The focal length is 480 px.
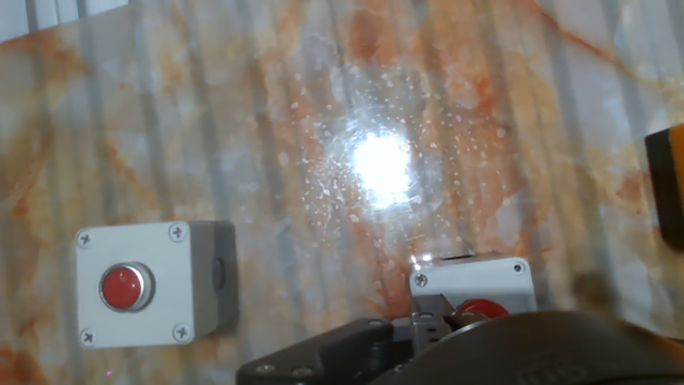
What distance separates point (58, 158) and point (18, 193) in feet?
0.14

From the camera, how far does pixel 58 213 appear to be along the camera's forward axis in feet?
1.29

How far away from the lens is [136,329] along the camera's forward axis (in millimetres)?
294

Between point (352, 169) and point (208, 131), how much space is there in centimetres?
11.9

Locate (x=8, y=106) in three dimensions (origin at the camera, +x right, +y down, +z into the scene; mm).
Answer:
(-286, -74, 406)

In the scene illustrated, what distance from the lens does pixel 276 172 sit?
0.38 metres

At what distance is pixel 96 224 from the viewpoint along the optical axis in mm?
391

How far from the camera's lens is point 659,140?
33.8cm

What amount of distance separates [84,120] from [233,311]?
20.0 cm

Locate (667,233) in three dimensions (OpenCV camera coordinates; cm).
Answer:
(22.8, 2.8, 34.8)

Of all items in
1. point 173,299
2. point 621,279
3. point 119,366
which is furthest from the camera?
point 119,366

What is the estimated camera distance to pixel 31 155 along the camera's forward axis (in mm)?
401

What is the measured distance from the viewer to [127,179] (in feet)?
1.28

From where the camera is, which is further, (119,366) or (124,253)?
(119,366)

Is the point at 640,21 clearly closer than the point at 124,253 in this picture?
No

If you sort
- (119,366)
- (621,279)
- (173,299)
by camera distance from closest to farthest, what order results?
(173,299), (621,279), (119,366)

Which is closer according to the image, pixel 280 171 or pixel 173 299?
pixel 173 299

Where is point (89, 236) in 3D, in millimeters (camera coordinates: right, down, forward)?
(-161, 26, 301)

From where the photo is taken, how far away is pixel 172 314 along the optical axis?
0.962ft

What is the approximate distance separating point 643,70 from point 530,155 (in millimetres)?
103

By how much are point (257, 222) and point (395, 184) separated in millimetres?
112

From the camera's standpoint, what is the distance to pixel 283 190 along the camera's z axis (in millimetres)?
378

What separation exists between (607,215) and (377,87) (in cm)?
19.4
